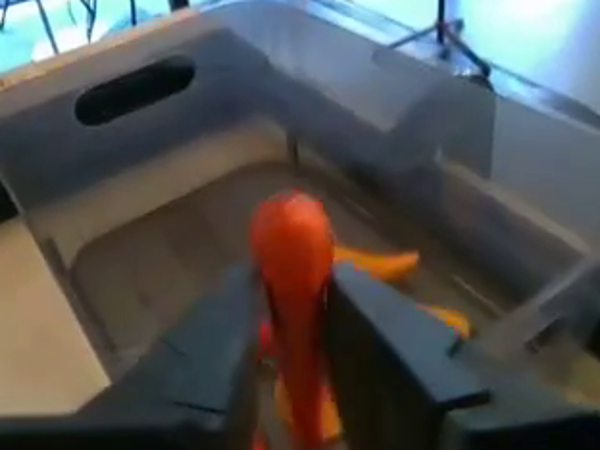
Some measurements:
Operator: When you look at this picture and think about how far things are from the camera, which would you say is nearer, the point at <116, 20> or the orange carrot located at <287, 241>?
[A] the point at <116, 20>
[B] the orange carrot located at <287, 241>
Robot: B
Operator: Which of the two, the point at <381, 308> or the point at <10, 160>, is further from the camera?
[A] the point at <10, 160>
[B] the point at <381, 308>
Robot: A
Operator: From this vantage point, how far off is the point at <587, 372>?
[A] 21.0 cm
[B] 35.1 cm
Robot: A
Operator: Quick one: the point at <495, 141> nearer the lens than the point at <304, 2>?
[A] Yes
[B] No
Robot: A
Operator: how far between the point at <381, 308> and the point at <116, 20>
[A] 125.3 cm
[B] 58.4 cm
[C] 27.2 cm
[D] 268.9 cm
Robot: D
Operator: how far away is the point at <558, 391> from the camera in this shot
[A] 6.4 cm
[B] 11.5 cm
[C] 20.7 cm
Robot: C
